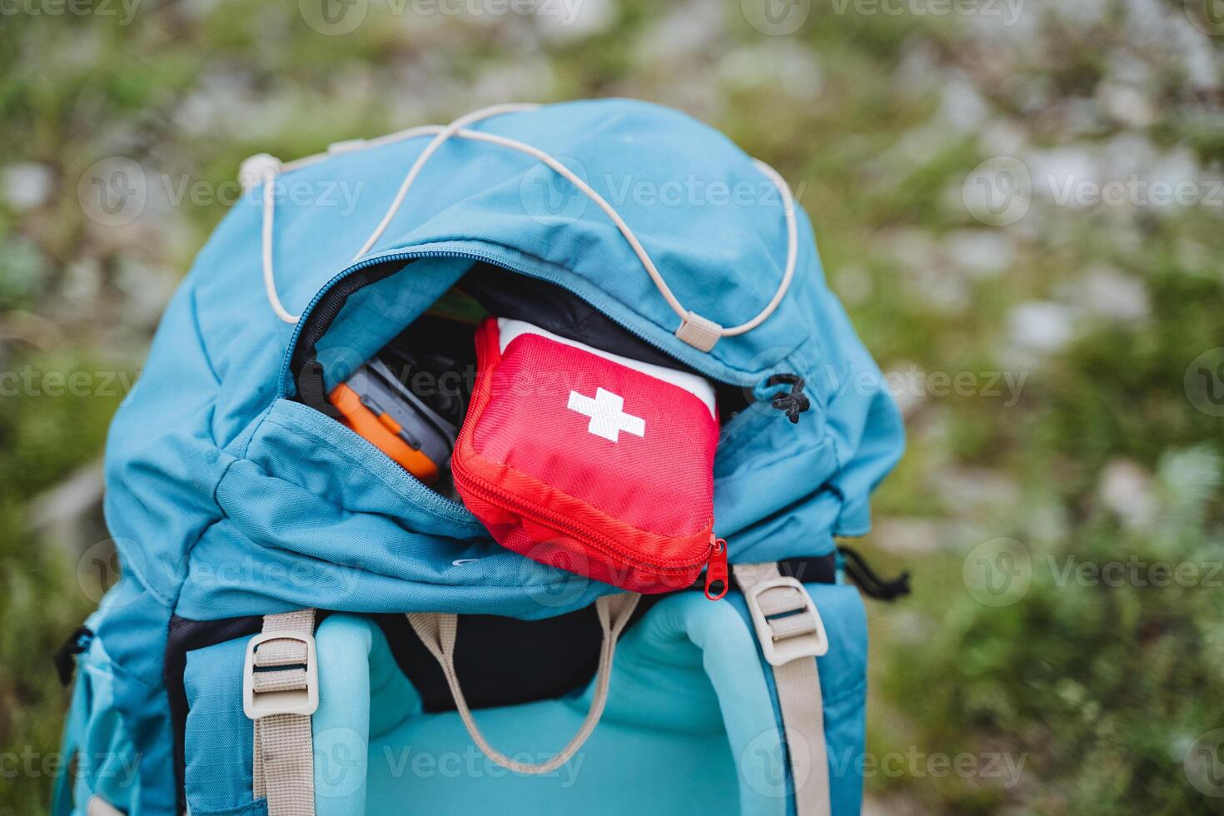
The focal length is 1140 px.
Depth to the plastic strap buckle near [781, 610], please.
The camera is 0.491m from the plastic strap buckle near [781, 610].
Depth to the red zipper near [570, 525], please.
The camera is 0.430m from the red zipper near [570, 525].
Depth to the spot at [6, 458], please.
The camera is 0.717m from the spot at [6, 458].
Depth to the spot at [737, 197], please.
The camera is 0.527m from the spot at [737, 197].
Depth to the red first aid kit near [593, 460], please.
The camera is 0.438m from the red first aid kit near [593, 460].
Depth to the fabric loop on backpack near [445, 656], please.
The camera is 0.496m from the fabric loop on backpack near [445, 656].
